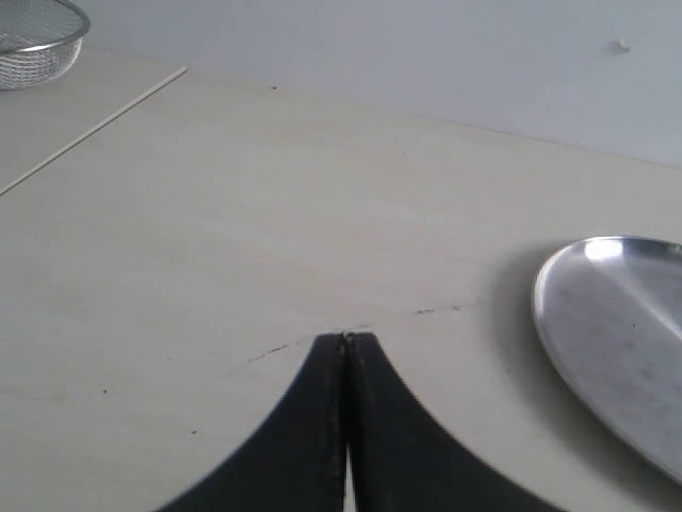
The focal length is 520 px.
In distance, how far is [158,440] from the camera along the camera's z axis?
0.278 m

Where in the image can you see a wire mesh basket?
(37,44)

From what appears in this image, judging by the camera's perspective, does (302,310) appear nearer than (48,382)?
No

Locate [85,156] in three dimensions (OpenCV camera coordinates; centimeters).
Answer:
(-23.7, -7.1, 49.5)

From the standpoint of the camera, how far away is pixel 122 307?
1.144 feet

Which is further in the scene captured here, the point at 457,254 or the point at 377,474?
the point at 457,254

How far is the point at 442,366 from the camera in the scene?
13.43 inches

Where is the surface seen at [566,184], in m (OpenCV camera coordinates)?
(0.243, -0.051, 0.565)

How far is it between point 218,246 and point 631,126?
50.0 cm

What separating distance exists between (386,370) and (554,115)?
1.998 feet

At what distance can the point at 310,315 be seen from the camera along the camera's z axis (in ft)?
1.193

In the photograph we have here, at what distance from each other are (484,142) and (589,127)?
0.126m

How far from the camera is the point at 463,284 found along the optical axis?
40.9 cm

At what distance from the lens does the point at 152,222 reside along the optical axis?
1.396 feet

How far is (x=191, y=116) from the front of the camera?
1.927ft

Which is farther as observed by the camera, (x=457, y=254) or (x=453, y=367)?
(x=457, y=254)

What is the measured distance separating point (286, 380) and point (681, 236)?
415 mm

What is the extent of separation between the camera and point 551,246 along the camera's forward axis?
0.465 meters
